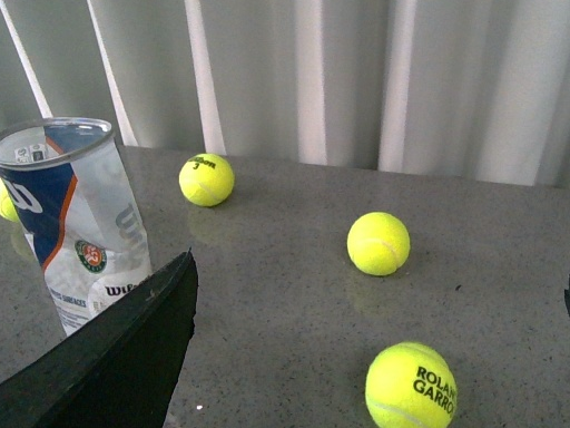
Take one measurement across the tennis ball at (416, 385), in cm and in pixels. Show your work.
True span ≈ 6.4 cm
Edges: (365, 385), (455, 385)
Span in pixels = 455 − 365 = 90 px
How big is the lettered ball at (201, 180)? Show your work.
True span ≈ 6.8 cm
Edges: (179, 180), (234, 180)
Span in pixels = 234 − 179 = 55 px
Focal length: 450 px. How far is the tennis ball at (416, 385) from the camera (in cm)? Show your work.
Depth = focal length × true span ÷ span in pixels = 450 × 6.4 ÷ 90 = 32.0 cm
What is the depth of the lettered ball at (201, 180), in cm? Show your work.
Depth = focal length × true span ÷ span in pixels = 450 × 6.8 ÷ 55 = 55.6 cm
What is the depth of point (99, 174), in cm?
26.2
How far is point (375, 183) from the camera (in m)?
0.654
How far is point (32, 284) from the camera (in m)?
0.460
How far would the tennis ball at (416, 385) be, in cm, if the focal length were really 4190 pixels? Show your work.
Depth = focal length × true span ÷ span in pixels = 4190 × 6.4 ÷ 90 = 298.0 cm
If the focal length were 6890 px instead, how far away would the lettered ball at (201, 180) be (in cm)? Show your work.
Depth = focal length × true span ÷ span in pixels = 6890 × 6.8 ÷ 55 = 851.9 cm
